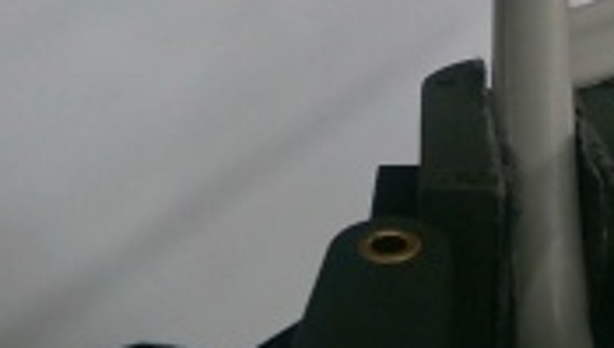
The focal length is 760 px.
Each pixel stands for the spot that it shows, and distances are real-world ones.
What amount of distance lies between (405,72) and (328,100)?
3.7 centimetres

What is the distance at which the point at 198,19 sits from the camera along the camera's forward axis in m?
0.35

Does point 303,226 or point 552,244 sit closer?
point 552,244

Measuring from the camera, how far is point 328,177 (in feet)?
1.04

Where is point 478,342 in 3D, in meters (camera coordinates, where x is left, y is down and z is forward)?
(-0.018, 0.018, 0.081)

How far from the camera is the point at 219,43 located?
1.135 feet

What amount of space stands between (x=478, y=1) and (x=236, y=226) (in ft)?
0.51

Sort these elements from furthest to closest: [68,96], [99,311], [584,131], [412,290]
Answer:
[68,96], [99,311], [584,131], [412,290]

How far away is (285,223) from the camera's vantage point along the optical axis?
1.020 ft

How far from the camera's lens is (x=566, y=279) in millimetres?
80

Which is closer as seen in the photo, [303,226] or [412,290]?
[412,290]

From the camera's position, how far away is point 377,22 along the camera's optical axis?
1.149 ft

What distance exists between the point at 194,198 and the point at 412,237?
24.7 cm

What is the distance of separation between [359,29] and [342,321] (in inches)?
11.60

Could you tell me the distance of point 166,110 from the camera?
333mm

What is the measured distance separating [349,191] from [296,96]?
5.0 centimetres

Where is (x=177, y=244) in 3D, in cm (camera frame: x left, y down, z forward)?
(4.7, 2.6, 30.9)

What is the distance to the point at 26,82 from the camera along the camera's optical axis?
339 millimetres

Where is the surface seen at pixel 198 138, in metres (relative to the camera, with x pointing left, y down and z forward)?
(0.043, -0.015, 0.327)

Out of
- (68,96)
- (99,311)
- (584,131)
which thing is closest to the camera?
(584,131)

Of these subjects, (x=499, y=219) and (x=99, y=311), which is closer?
(x=499, y=219)

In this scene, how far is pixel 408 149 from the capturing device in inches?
12.72
